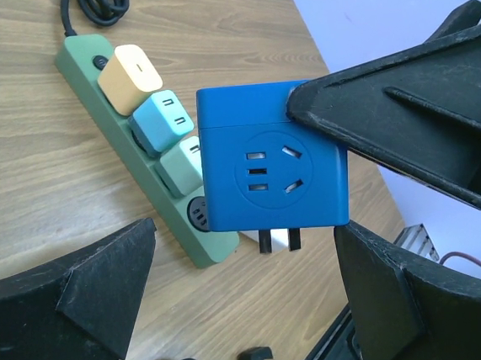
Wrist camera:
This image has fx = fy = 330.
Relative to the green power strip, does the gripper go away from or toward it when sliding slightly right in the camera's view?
away from
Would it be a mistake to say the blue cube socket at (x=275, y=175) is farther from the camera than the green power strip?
yes
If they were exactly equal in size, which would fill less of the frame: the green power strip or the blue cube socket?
the green power strip
